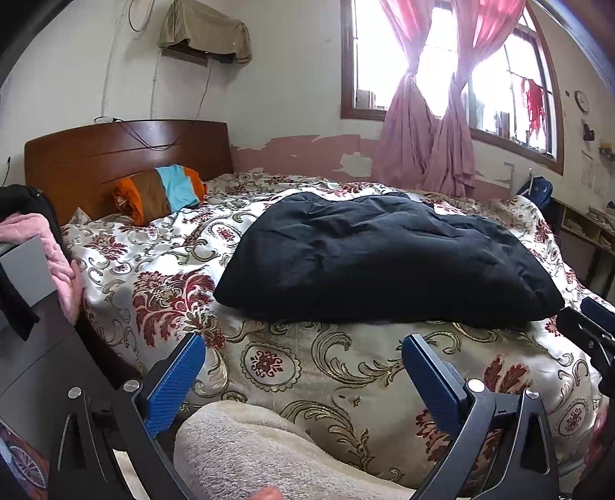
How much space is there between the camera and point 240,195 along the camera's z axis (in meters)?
1.26

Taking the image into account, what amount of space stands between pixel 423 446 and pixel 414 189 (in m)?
1.47

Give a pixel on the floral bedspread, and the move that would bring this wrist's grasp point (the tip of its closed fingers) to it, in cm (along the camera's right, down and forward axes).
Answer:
[300, 369], offset (-0.4, 8.0, 11.9)

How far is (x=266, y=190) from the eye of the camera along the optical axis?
4.198 ft

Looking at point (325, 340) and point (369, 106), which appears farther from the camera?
point (369, 106)

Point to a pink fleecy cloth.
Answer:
(57,253)

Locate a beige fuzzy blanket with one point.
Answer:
(246, 446)

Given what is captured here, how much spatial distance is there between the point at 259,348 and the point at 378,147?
1.47 m

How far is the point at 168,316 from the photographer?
0.28m

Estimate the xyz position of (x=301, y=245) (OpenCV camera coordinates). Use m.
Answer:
(-0.003, -0.030, 0.328)

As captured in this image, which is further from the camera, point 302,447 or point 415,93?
point 415,93

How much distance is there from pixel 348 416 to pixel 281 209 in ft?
1.09

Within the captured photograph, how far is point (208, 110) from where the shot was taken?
1.36 m

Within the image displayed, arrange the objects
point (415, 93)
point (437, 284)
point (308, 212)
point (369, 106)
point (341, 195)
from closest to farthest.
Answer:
point (437, 284) → point (308, 212) → point (341, 195) → point (415, 93) → point (369, 106)

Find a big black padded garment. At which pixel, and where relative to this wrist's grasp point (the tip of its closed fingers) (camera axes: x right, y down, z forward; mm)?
[384, 262], offset (94, -41, 133)

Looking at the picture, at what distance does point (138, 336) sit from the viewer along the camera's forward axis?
0.930ft

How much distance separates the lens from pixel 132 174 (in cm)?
89.1

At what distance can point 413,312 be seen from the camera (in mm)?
260

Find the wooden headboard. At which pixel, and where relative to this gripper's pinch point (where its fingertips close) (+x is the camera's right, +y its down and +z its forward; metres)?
[127,153], offset (-0.867, -0.595, 0.691)

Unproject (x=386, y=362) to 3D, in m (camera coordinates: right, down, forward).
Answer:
(0.096, 0.110, 0.247)

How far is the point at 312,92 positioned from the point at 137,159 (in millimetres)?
1200

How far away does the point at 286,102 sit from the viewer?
1395mm
